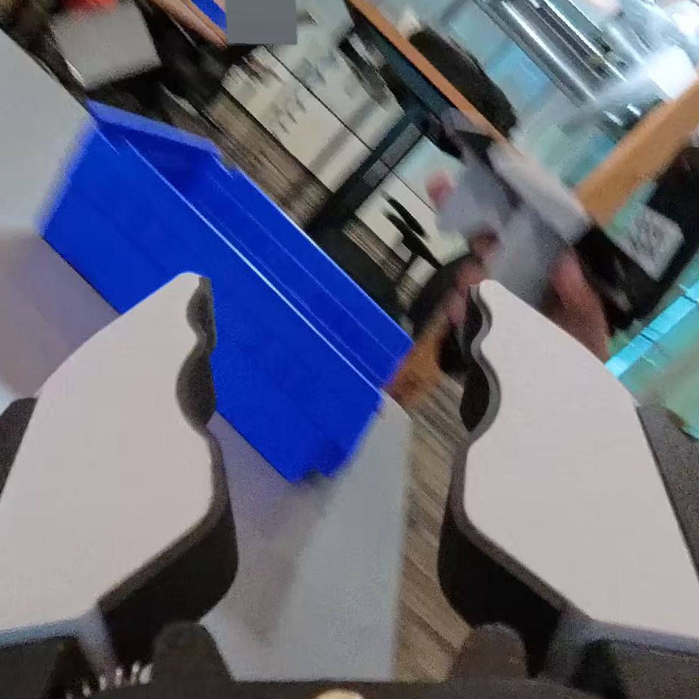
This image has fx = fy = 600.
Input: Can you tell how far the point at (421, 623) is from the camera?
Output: The camera depth at the point at (421, 623) is 185.6 centimeters.
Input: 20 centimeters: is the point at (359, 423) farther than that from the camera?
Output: yes
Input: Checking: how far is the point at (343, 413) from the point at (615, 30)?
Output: A string stretched from the point at (343, 413) to the point at (615, 30) would measure 549.9 centimeters.
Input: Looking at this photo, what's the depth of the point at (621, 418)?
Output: The photo places the point at (621, 418) at a depth of 8.8 centimeters.
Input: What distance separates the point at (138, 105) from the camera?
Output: Along the camera's viewing axis, the point at (138, 105) is 369.5 centimeters out.
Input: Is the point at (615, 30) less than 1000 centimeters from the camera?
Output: yes
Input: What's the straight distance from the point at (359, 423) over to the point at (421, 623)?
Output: The point at (421, 623) lies at a distance from the point at (359, 423) of about 165.1 centimeters.
